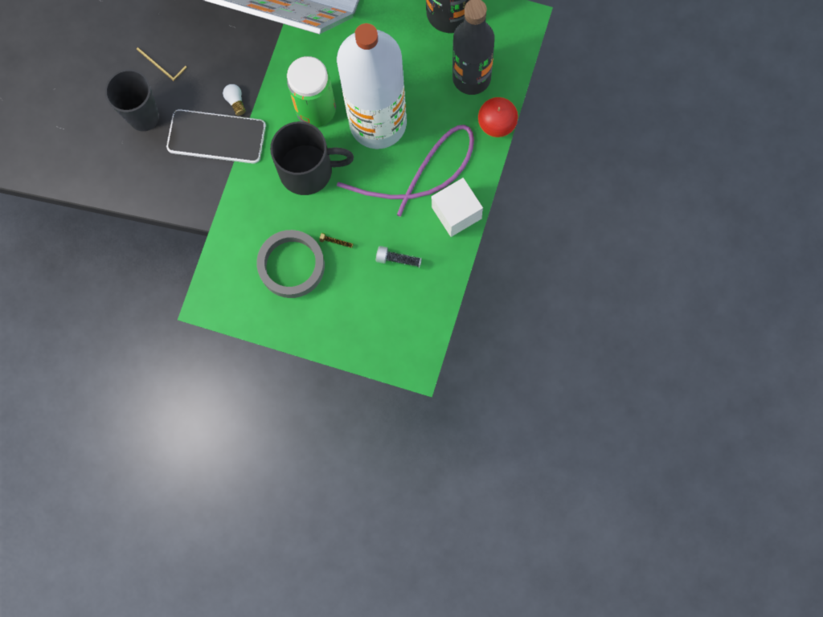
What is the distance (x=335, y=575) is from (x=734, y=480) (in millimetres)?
786

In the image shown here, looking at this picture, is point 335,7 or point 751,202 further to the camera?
point 751,202

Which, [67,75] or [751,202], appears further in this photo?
[751,202]

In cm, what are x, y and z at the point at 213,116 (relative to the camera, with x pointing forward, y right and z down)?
(195.8, -30.4, -29.5)

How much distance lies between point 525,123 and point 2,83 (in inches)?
42.38

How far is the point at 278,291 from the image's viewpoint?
6.160 ft

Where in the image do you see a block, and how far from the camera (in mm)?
(456,207), 1868 mm

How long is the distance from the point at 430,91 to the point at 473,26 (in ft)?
0.714

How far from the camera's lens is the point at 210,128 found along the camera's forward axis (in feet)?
6.411

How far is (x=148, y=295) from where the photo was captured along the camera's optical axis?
255.9 cm

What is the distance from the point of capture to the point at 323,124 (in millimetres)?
1951

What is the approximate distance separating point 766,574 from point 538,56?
1129 mm

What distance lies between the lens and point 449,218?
1865 mm

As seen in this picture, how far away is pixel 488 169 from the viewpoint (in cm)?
193.7

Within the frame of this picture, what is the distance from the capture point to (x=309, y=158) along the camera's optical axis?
194.4cm

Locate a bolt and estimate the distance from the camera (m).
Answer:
(334, 240), 1.909 m

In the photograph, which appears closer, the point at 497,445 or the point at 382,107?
the point at 382,107

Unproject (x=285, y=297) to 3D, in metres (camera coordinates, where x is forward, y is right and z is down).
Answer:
(1.899, -0.187, -0.016)

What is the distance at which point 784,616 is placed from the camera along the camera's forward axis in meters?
2.391
